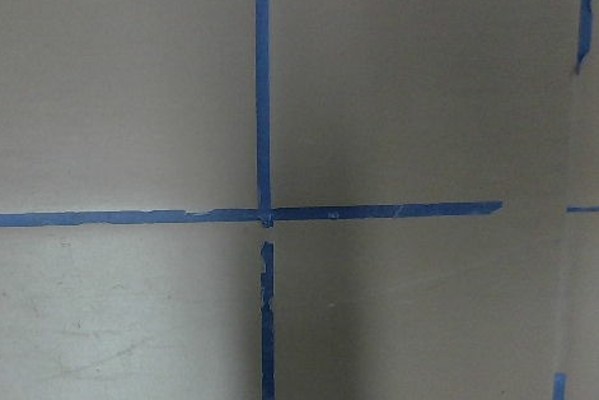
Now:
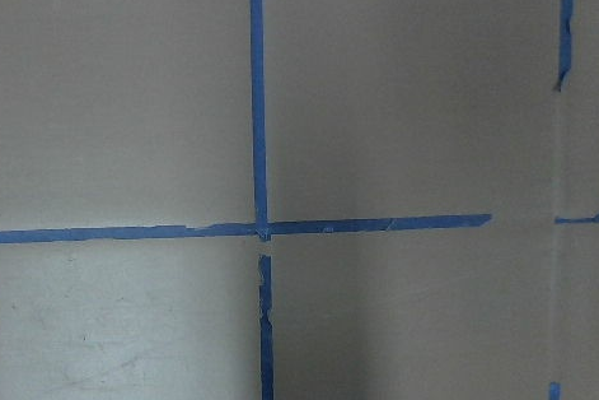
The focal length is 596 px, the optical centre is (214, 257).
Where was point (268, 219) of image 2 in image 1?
[271, 205]
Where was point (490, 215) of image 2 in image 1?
[500, 203]
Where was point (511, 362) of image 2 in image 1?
[517, 352]
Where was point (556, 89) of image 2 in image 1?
[574, 72]
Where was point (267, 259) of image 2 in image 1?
[270, 246]
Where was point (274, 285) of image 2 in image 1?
[276, 273]
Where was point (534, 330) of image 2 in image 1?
[542, 320]
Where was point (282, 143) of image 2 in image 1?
[288, 124]
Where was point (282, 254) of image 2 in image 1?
[286, 240]
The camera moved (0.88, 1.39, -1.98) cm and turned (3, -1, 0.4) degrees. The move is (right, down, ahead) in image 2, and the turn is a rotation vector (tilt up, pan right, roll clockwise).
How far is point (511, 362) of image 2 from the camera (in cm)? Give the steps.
In image 1: (517, 352)
Lens distortion: small
With the camera's turn undone = (517, 352) rotated by (-3, 1, -0.4) degrees = (534, 383)
Shift in x = 534 - 511 = 23 px
Pixels from centre = 534 - 214 = 320 px
Depth = (focal length × move right - pixels from centre × move ahead) / shift = (596 × 0.88 - 320 × (-1.98)) / 23 = (524.48 - (-633.6)) / 23 = 1158.08 / 23 = 50.4 cm
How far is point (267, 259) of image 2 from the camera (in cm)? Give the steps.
In image 1: (270, 246)
Lens distortion: small
With the camera's turn undone = (270, 246) rotated by (-3, 1, -0.4) degrees = (281, 277)
Shift in y = 277 - 259 = 18 px
Pixels from centre = 277 - 257 = 20 px
Depth = (focal length × move down - pixels from centre × move ahead) / shift = (596 × 1.39 - 20 × (-1.98)) / 18 = (828.44 - (-39.6)) / 18 = 868.04 / 18 = 48.2 cm
